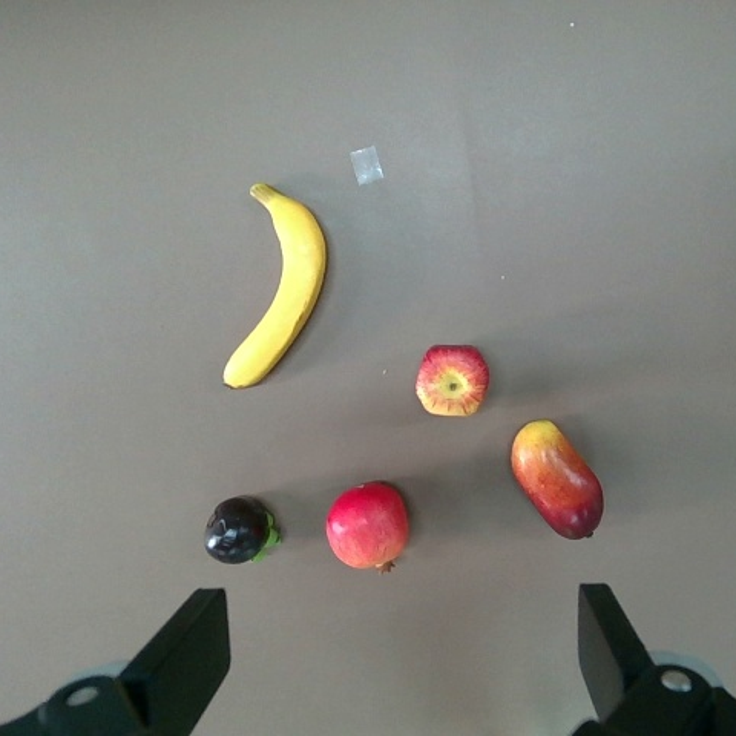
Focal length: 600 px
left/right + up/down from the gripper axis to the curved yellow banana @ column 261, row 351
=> 15.7 centimeters to the left, then 5.0 centimeters up
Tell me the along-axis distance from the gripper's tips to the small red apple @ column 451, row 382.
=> 35.6 centimeters
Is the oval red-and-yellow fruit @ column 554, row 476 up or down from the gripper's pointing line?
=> down
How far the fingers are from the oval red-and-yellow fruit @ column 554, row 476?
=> 39.3 centimeters
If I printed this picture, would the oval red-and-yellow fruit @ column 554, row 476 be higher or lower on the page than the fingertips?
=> higher
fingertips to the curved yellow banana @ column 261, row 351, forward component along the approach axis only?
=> 38.2 centimeters
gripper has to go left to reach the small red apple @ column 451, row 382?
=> nope
